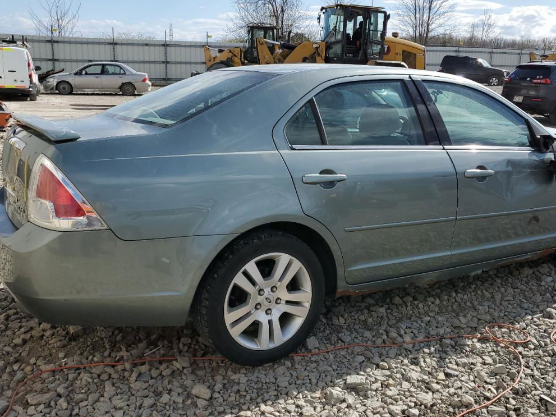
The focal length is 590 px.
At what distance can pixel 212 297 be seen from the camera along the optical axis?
2.85m

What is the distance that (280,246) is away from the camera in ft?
9.76

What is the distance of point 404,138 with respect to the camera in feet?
11.5

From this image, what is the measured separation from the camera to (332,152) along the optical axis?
10.4ft

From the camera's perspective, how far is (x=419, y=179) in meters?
3.39

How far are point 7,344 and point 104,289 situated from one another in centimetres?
103

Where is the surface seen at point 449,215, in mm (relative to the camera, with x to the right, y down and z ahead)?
(1044, 44, 3531)

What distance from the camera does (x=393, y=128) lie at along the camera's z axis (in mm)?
3492

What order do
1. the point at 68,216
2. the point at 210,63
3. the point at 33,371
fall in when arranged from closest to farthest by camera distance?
the point at 68,216 < the point at 33,371 < the point at 210,63

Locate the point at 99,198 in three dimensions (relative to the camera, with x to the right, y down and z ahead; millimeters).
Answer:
(-778, -44, 2614)

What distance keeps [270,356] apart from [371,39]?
16958mm

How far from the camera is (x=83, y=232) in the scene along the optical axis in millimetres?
2610

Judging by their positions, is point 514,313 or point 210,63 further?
point 210,63

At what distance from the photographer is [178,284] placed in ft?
9.13

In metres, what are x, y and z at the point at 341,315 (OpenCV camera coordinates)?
(0.41, 0.69, 3.79)

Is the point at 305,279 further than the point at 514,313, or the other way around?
the point at 514,313

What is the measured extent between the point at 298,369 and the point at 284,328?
0.23 metres

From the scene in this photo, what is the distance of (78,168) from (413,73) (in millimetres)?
2137

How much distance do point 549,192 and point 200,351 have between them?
259 cm

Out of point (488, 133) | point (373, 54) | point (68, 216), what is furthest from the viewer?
point (373, 54)

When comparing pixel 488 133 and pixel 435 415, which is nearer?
pixel 435 415

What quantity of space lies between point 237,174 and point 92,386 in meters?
1.27

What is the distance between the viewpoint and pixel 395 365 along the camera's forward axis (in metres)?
3.21
